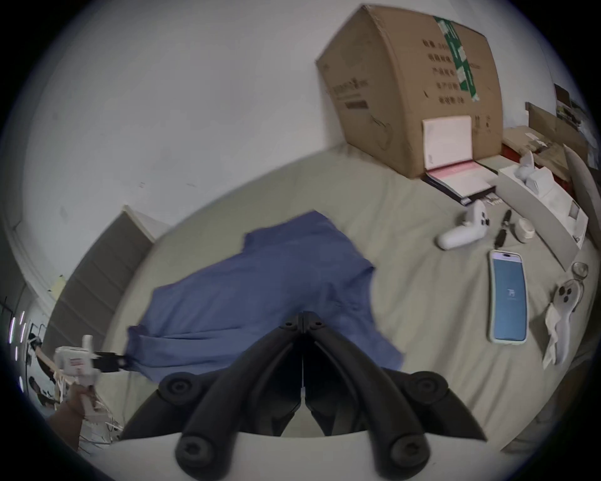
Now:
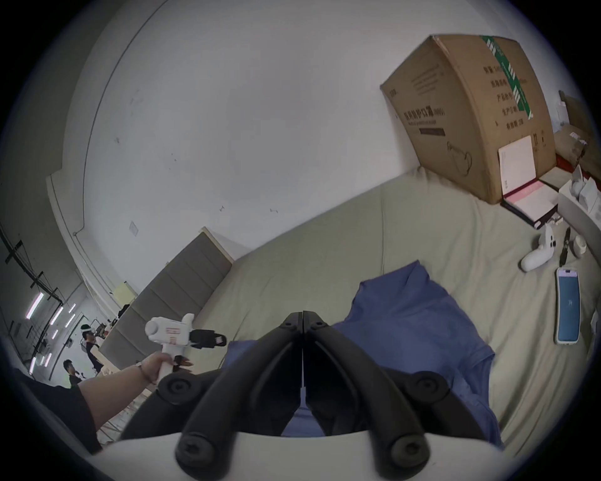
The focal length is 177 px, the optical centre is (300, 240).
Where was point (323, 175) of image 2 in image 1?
[241, 147]
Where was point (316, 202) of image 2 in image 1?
[233, 176]
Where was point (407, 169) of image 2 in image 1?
[331, 145]
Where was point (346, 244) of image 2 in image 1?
[249, 217]
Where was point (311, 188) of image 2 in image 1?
[228, 160]
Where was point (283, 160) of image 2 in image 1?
[202, 131]
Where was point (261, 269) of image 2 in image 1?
[174, 246]
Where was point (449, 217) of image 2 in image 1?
[358, 189]
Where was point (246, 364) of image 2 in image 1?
on the gripper
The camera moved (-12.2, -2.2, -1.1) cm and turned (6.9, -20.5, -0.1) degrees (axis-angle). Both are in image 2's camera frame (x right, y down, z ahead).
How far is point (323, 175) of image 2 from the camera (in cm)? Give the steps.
In image 1: (241, 147)
Lens distortion: too large to triangulate
Depth ≈ 95.6 cm
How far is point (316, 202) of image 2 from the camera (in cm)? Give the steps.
In image 1: (233, 176)
Lens distortion: too large to triangulate
Depth ≈ 104.7 cm
